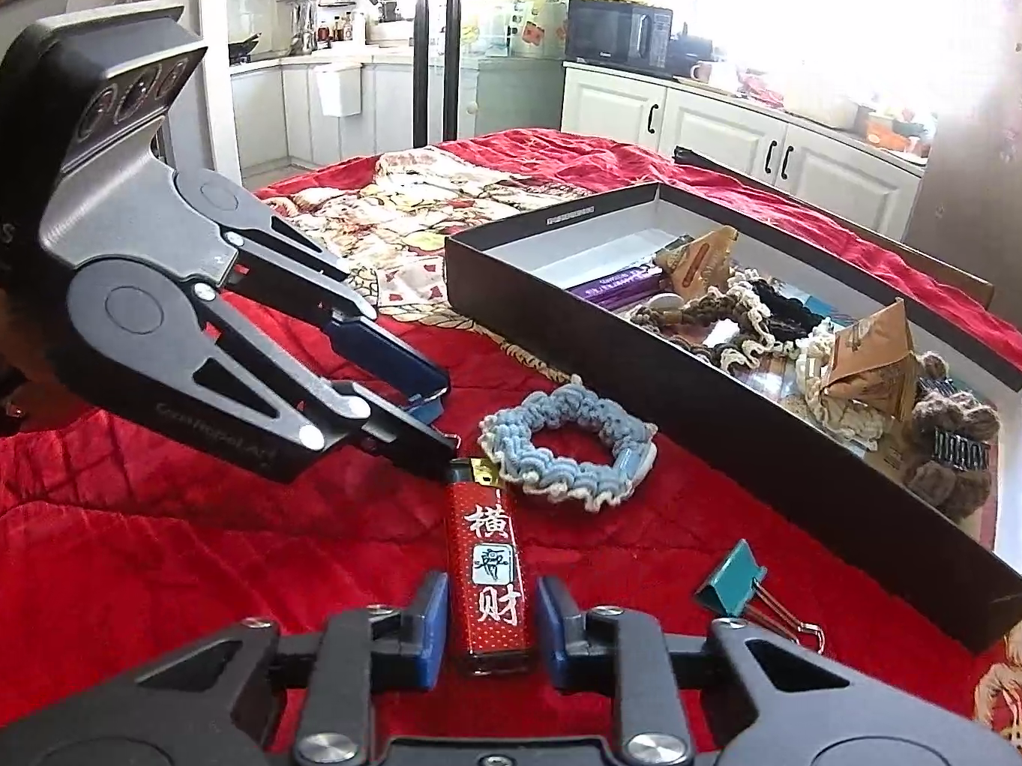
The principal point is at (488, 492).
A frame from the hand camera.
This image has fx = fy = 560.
where is the red lighter relative to the camera? answer as x, y, z in centimeters, using x right, y down, z forward. (-0.1, 4.9, 13.8)
Can you work out the 3D position of the light blue scrunchie relative to the camera? Please use x right, y down, z forward and give the numbers in centimeters. (1.7, 0.8, 18.9)
